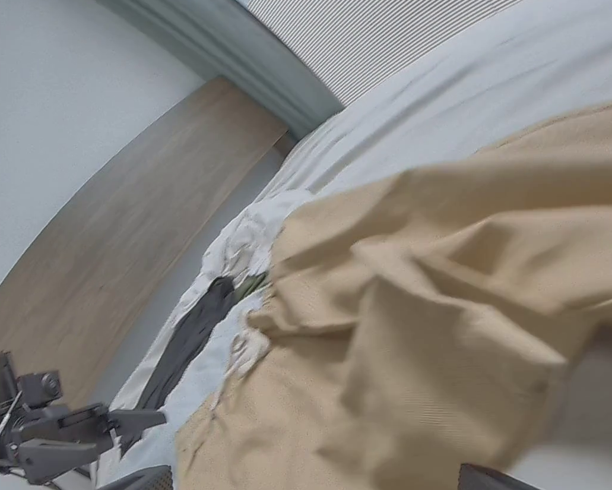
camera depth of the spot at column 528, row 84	27.7 cm.
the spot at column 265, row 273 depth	44.0 cm.
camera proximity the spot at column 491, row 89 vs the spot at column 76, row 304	The spot at column 491, row 89.
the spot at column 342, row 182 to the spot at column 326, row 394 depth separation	30.5 cm.
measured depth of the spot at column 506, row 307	9.2 cm.
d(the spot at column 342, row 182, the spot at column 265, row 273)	19.0 cm.
